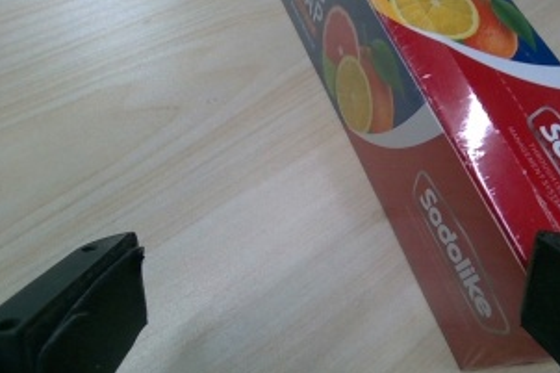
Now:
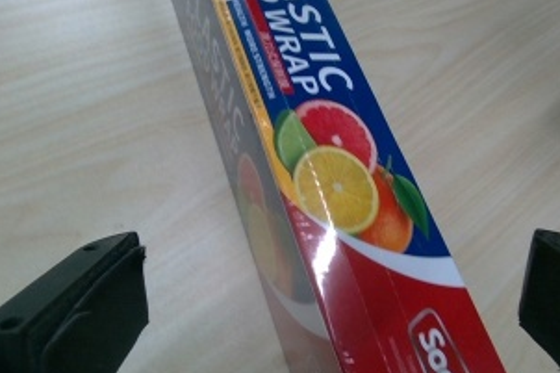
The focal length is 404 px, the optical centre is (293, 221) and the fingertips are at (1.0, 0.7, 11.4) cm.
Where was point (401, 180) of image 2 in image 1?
[499, 2]
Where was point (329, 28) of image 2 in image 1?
out of view
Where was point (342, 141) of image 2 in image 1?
out of view
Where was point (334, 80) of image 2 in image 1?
out of view
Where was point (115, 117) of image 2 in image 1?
[200, 13]
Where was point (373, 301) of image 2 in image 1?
[485, 95]
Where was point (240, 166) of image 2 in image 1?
[325, 28]
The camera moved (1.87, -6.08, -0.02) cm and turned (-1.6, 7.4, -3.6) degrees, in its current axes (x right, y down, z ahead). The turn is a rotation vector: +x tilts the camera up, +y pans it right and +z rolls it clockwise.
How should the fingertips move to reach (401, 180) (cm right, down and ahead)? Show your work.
In image 1: (499, 2)
Lens distortion: small
Without the rotation = (499, 2) rotated by (1.6, -7.4, 3.6) degrees = (452, 11)
Shift in y = 11 - 180 = -169 px
Pixels from centre = 11 - 221 = -210 px
Depth = (focal length · move down - pixels from centre · move ahead) / shift = (404 · (-6.08) - (-210) · (-0.02)) / (-169) = (-2456.32 - 4.2) / (-169) = -2460.52 / (-169) = 14.6 cm
Right of the camera = (x - centre x) · depth / focal length = (401 - 293) · 14.6 / 404 = 3.9 cm
Down from the camera = (y - centre y) · depth / focal length = (180 - 221) · 14.6 / 404 = -1.5 cm
From the fingertips = (right, down, depth) - fingertips = (3.9, -1.5, 14.6) - (1.0, 0.7, 11.4) = (2.9, -2.2, 3.2) cm
Between the fingers? no
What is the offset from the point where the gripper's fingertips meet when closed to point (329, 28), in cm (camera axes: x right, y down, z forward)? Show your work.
In image 1: out of view, so can't triangulate
Depth ≈ 16.2 cm
Right of the camera = (x - centre x) · depth / focal length = (329 - 293) · 16.2 / 404 = 1.4 cm
Down from the camera = (y - centre y) · depth / focal length = (28 - 221) · 16.2 / 404 = -7.7 cm
From the fingertips = (right, down, depth) - fingertips = (1.4, -7.7, 16.2) - (1.0, 0.7, 11.4) = (0.4, -8.4, 4.8) cm
Between the fingers? no
